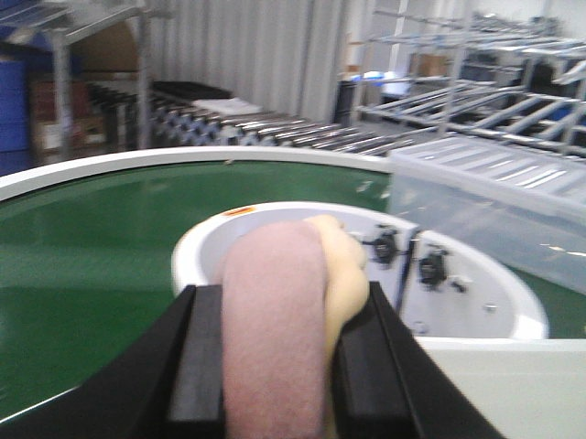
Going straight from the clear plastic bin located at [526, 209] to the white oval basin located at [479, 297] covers 21 cm.
